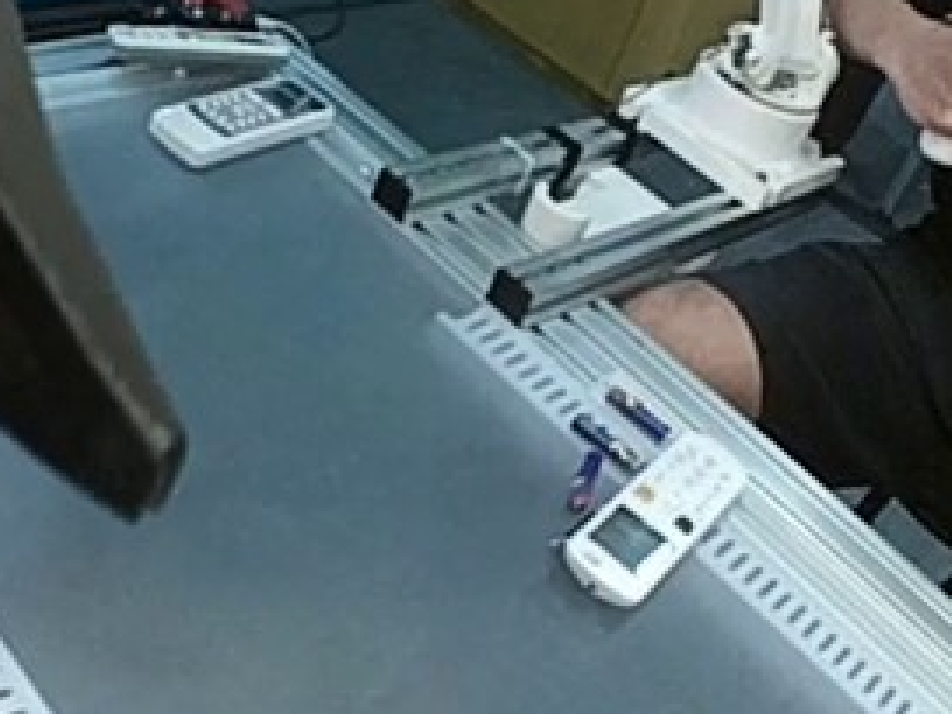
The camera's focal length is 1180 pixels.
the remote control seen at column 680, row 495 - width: 4.7cm
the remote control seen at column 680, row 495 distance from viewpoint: 60.7cm
